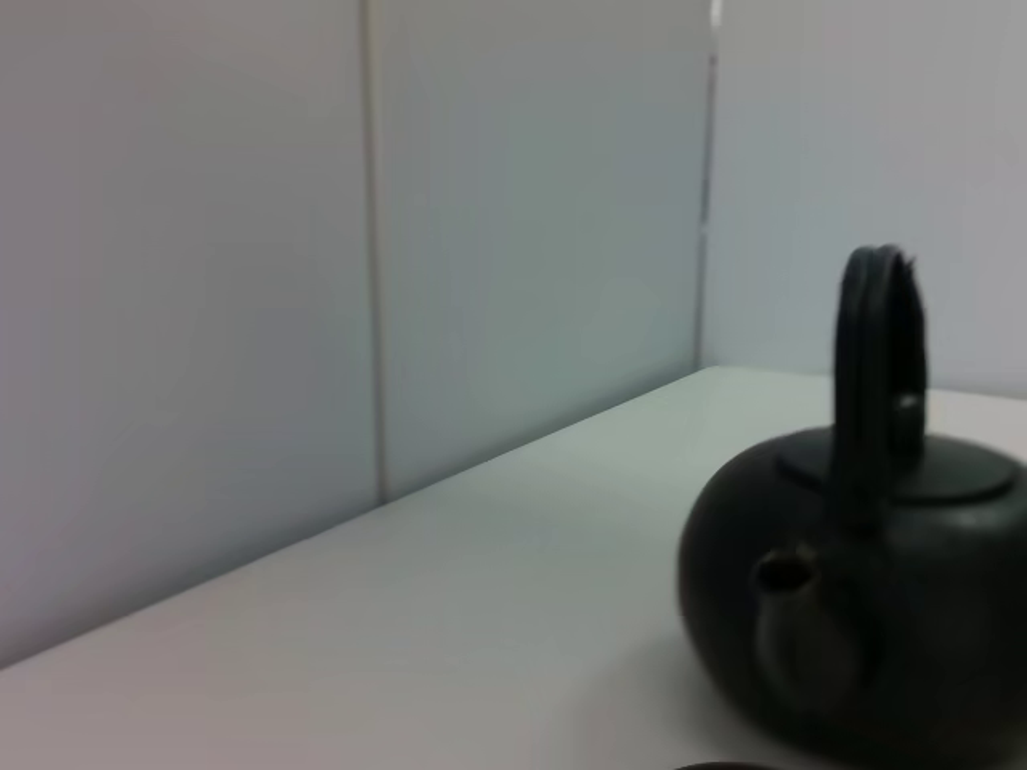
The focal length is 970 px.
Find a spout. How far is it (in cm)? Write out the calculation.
Pixel: (811, 656)
Opposite edges: (757, 656), (837, 612)
Size in pixels = sqrt((837 - 757)^2 + (656 - 612)^2) = 91 px
Real size ≈ 2.5 cm
Distance from the camera = focal length * real size / size in pixels = 970 * 2.5 / 91 = 26.6 cm
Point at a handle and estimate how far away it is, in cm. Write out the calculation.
Pixel: (878, 337)
Opposite edges: (875, 522), (885, 247)
Size in pixels = sqrt((885 - 875)^2 + (522 - 247)^2) = 275 px
Real size ≈ 8.6 cm
Distance from the camera = focal length * real size / size in pixels = 970 * 8.6 / 275 = 30.3 cm
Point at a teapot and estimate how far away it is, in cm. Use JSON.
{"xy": [854, 552], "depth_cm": 27.6}
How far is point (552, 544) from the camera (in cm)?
47.4
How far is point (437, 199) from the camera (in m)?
0.530
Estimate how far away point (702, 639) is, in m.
0.317
